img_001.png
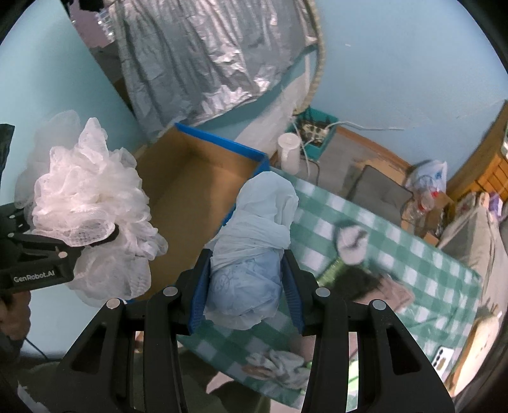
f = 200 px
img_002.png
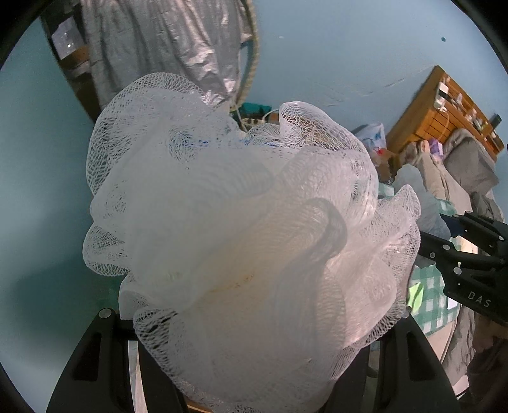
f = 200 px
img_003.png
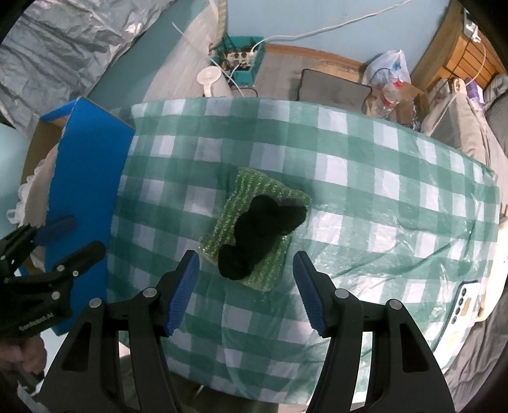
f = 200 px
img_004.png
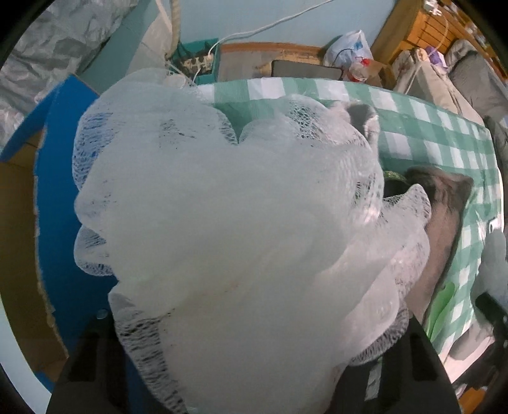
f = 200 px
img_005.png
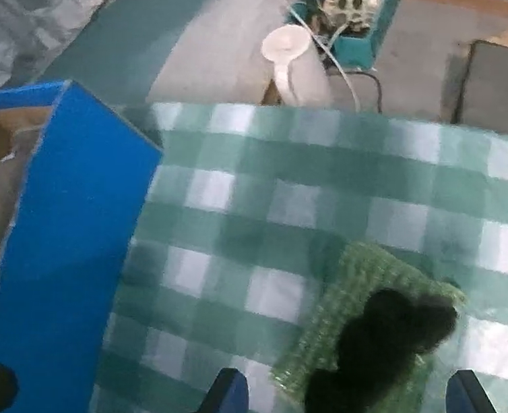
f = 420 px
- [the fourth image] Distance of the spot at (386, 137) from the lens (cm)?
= 15.8
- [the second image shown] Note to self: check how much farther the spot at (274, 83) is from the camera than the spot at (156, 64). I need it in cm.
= 79.4
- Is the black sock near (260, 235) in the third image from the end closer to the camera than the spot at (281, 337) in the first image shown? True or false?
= true
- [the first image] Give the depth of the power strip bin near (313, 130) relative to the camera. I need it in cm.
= 120.2
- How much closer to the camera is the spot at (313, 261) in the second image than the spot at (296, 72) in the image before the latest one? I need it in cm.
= 55.6
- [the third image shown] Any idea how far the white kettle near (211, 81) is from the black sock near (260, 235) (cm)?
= 85.8
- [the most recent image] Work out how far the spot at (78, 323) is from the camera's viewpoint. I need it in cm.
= 27.2
